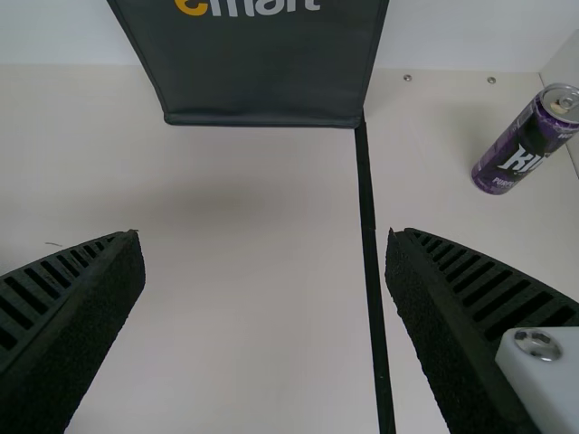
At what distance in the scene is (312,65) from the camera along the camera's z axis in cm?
44.1

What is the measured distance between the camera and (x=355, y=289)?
0.435 metres

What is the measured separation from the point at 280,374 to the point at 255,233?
6.79 inches

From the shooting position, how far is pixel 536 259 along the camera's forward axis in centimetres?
45.5

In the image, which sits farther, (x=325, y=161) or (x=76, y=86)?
(x=76, y=86)

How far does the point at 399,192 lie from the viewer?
1.619 ft

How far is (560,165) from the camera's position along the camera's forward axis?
517mm

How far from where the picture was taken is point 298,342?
1.338ft

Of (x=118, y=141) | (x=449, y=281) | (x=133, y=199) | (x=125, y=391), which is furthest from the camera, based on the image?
(x=118, y=141)

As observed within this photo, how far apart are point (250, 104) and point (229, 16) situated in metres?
0.142

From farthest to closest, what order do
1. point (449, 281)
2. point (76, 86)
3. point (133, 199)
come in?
point (76, 86) → point (133, 199) → point (449, 281)

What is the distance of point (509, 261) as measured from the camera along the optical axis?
45.4cm

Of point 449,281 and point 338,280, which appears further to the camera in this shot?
point 338,280

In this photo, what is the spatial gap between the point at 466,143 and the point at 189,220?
1.374 feet

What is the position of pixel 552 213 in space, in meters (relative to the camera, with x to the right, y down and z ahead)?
(0.361, -0.004, 0.483)

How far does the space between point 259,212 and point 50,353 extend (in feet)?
1.342

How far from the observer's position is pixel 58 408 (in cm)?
7.2

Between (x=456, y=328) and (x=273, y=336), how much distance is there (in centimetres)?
36.1

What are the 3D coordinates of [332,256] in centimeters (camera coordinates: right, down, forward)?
(5.4, 5.1, 45.3)

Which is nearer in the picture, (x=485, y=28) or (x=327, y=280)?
(x=327, y=280)

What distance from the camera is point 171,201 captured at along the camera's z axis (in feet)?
1.582

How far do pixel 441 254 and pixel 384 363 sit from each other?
34.5 cm

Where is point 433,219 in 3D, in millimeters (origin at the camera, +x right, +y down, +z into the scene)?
(193, 4, 477)
